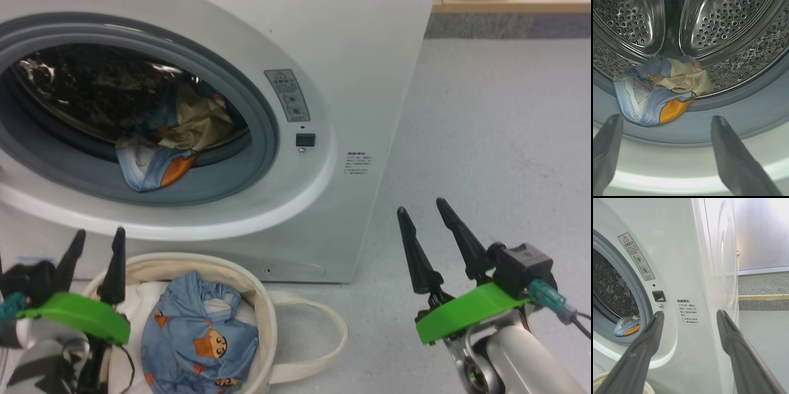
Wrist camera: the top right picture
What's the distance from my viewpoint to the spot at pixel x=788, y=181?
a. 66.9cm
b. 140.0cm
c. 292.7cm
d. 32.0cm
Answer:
d
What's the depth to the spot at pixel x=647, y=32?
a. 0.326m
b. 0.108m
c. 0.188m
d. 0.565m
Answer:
d
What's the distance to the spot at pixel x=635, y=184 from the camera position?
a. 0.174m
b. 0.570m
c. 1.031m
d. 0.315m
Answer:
d
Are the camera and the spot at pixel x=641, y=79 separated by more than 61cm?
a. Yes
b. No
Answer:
b
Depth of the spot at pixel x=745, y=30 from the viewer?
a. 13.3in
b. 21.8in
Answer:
b
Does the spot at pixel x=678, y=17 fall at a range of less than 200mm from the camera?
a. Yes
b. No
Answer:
b
